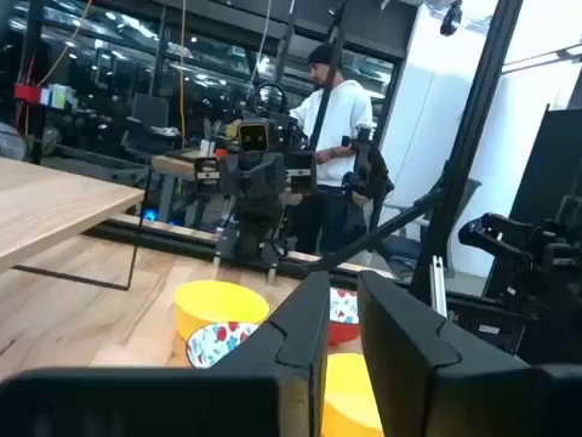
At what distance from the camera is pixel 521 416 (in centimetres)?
3.8

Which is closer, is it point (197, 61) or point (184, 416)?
point (184, 416)

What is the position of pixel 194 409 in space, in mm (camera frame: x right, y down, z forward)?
(-9, 18, 36)

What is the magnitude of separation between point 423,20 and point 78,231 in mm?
4416

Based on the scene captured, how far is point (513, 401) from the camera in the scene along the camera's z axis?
3.9 cm

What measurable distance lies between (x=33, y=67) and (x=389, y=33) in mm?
3548

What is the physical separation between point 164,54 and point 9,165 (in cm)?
391.9

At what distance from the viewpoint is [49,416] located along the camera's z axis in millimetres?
37

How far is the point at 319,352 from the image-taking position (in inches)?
2.63

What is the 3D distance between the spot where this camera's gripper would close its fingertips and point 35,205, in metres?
0.37

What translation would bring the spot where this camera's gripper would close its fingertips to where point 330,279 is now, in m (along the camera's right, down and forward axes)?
(0.064, 0.103, 0.679)

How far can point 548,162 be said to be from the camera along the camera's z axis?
7.827ft

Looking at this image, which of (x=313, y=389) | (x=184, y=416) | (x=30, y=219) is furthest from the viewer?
(x=30, y=219)

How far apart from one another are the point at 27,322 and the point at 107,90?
13.020 feet

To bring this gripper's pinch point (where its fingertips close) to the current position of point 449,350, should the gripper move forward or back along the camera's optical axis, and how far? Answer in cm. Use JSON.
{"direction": "back", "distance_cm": 4.7}

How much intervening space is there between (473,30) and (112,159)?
3816mm

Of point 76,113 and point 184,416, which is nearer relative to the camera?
point 184,416

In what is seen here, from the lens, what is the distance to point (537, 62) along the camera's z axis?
129.26 inches

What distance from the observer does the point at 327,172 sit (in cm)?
201.4

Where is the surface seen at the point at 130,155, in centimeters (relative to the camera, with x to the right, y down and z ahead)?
(-155.1, -60.4, 387.8)

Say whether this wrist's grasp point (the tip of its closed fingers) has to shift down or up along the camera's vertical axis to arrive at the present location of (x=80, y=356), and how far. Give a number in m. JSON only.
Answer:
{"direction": "down", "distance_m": 0.121}

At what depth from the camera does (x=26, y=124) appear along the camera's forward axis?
149.66 inches

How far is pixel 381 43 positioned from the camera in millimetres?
4081

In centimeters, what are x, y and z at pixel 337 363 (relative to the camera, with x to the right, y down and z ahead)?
(4.8, 14.8, 39.8)

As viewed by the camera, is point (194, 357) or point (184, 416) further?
point (194, 357)

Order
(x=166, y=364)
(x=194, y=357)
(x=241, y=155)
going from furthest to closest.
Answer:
(x=241, y=155), (x=166, y=364), (x=194, y=357)

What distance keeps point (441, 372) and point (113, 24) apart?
4591mm
